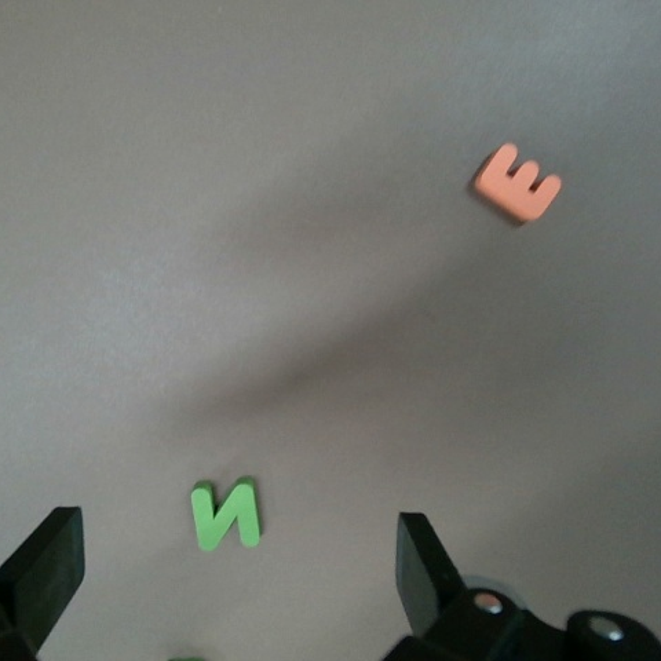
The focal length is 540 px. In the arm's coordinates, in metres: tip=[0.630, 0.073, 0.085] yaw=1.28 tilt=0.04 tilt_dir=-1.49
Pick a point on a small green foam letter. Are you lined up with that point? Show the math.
Small green foam letter: pixel (240, 506)
Going straight down, the gripper lands at: (259, 447)
Offset right in the image ≈ -0.010 m
Offset up in the image ≈ -0.027 m
Image right, in the arm's axes = (cos(yaw), sin(yaw)) = (cos(1.28), sin(1.28)) = (0.287, 0.958)
Image up, in the arm's axes = (-sin(yaw), cos(yaw)) = (-0.958, 0.287)
Move = offset right · image right + offset up · image up = -0.010 · (0.287, 0.958) + (-0.027) · (-0.958, 0.287) = (0.023, -0.017) m
Goal = tip + move = (0.630, 0.073) + (0.023, -0.017) = (0.653, 0.056) m
Distance to move = √(0.023² + (-0.017)²) = 0.029 m
Lined up (within 0.02 m)? 0.029 ≥ 0.02, so no
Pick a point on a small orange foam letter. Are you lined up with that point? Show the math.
Small orange foam letter: pixel (515, 192)
Going straight down, the gripper lands at: (259, 447)
Offset right in the image ≈ 0.113 m
Offset up in the image ≈ 0.114 m
Image right, in the arm's axes = (cos(yaw), sin(yaw)) = (cos(1.28), sin(1.28)) = (0.287, 0.958)
Image up, in the arm's axes = (-sin(yaw), cos(yaw)) = (-0.958, 0.287)
Move = offset right · image right + offset up · image up = 0.113 · (0.287, 0.958) + 0.114 · (-0.958, 0.287) = (-0.077, 0.141) m
Goal = tip + move = (0.630, 0.073) + (-0.077, 0.141) = (0.553, 0.214) m
Distance to move = √((-0.077)² + 0.141²) = 0.161 m
Lined up (within 0.02 m)? 0.161 ≥ 0.02, so no
